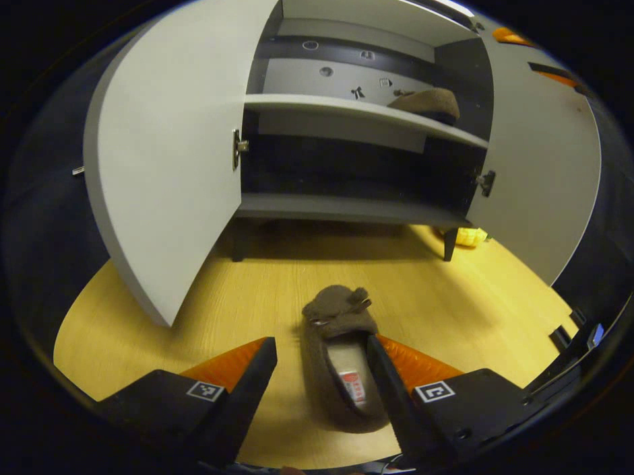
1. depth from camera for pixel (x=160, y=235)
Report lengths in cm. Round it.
about 12 cm
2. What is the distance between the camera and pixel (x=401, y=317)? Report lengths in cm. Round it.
about 30 cm
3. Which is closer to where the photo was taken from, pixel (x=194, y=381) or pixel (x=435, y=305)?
pixel (x=194, y=381)
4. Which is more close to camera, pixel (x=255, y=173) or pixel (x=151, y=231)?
pixel (x=151, y=231)
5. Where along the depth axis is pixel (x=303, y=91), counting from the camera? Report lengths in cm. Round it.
about 45 cm
